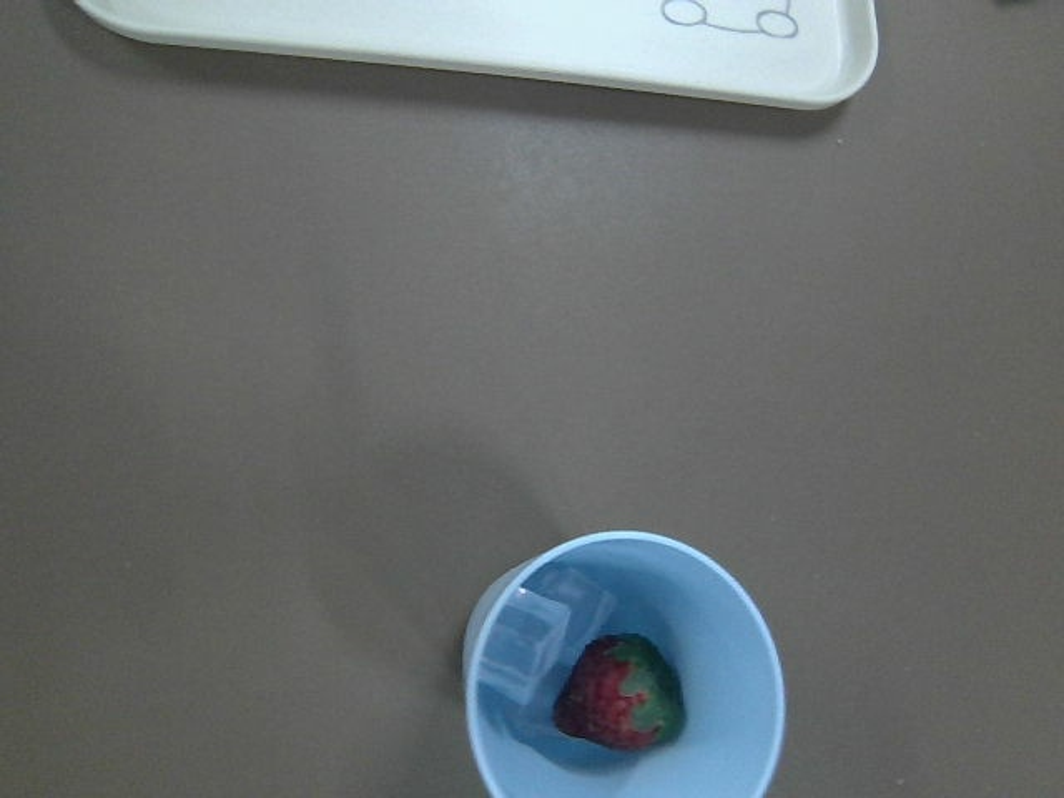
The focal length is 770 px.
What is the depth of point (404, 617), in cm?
25.0
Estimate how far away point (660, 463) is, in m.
0.278
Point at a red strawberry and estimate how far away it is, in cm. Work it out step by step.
Pixel: (620, 692)
Endpoints: (570, 675), (681, 710)
Size in pixels = √((681 - 570)² + (710 - 675)²) = 116 px
Physical size ≈ 3.5 cm
Distance from the camera = focal length × physical size / size in pixels = 770 × 3.5 / 116 = 23.2 cm
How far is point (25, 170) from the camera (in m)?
0.248
